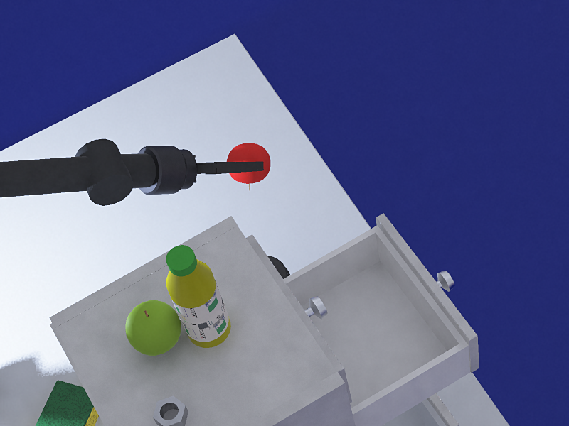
distance from camera to the nut seen at x=167, y=406? Use a full sentence. The nut seen at x=167, y=406 is at a depth of 1.44 m.
The bottle seen at x=196, y=298 vs the surface at x=533, y=360: is the first one farther from the camera? no
How far back from the lens is the surface at x=460, y=185? Use a full sentence. The distance between the lens and the surface at x=460, y=185 is 3.35 m.
Estimate the distance from the camera to the surface at x=18, y=257. Use a full sentence. Seen from the camera, the surface at x=18, y=257 lies at a depth of 2.27 m.
which is nearer, the surface at x=278, y=86 or the surface at x=397, y=294
Use a full sentence. In the comparison between the surface at x=278, y=86 and the surface at x=397, y=294, the closer to the camera is the surface at x=397, y=294.
Seen from the camera, which is farther off, the surface at x=473, y=96 or the surface at x=404, y=421? Use a full sentence. Of the two, the surface at x=473, y=96 and the surface at x=404, y=421, the farther is the surface at x=473, y=96.
how far is the bottle seen at x=196, y=298 from the nut seen at x=167, y=406 in real life
Use a full sentence. The vector from the nut seen at x=167, y=406 to the bottle seen at x=196, y=298 has a length of 0.13 m.
From the surface at x=404, y=421, how far is the surface at x=533, y=360? Use a full sentence. The estimated distance from the surface at x=533, y=360 to the surface at x=404, y=421 is 1.26 m.
